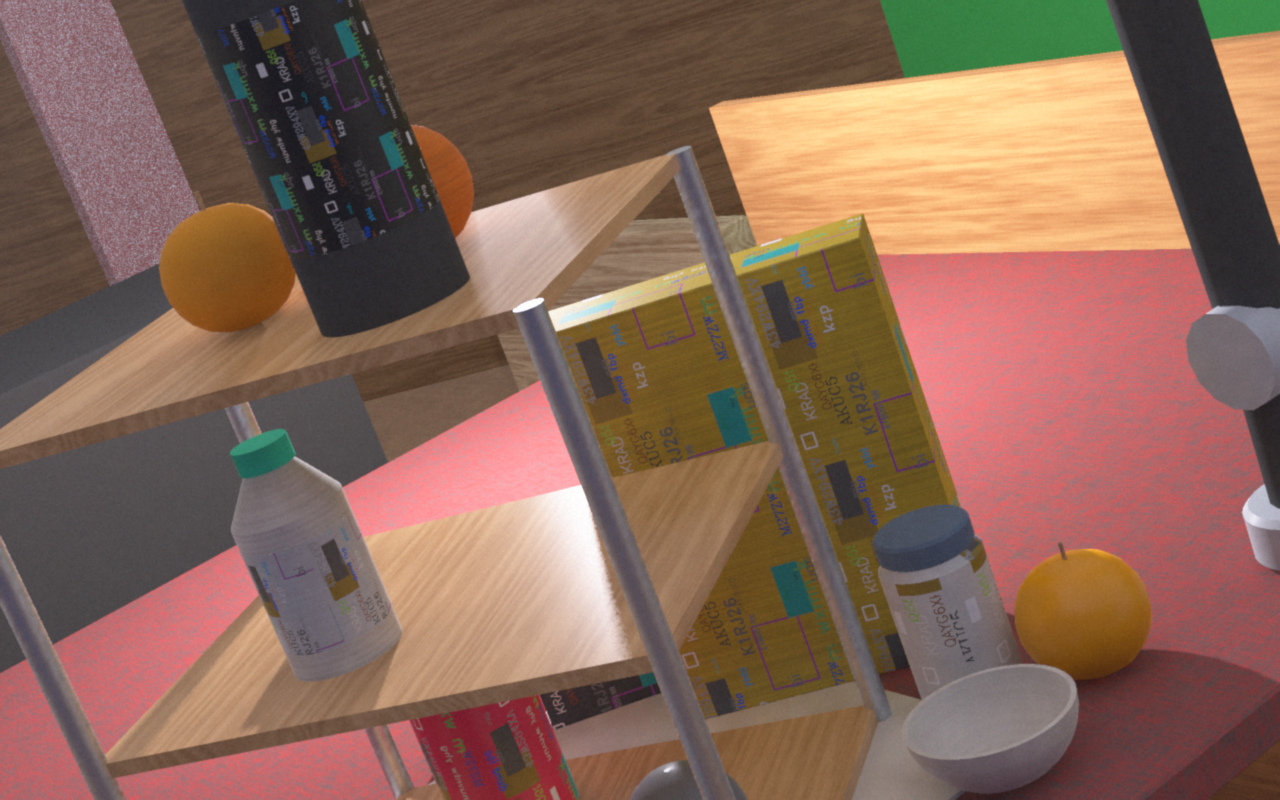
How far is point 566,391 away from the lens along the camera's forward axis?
0.901 m

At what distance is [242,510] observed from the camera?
1.049 meters

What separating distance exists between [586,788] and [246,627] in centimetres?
22.3

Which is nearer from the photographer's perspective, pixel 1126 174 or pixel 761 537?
pixel 761 537

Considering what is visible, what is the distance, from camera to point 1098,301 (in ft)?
5.885

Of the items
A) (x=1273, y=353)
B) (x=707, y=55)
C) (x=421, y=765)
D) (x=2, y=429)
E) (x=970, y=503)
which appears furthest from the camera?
(x=707, y=55)

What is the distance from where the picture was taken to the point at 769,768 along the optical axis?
118.2 centimetres

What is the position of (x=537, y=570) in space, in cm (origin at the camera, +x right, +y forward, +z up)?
(-5.4, 110.2, -9.0)

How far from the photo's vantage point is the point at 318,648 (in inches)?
41.53

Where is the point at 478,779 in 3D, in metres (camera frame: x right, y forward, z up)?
(-0.091, 1.179, -0.214)

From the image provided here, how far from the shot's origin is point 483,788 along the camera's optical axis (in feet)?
3.873

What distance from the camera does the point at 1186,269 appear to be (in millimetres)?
1791

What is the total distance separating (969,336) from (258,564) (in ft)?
3.040

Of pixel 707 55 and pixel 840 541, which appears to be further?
pixel 707 55

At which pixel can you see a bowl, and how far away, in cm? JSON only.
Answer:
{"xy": [994, 724], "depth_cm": 113.3}

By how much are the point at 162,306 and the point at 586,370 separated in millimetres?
1314

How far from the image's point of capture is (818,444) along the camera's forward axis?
4.001 feet

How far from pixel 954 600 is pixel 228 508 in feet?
4.620
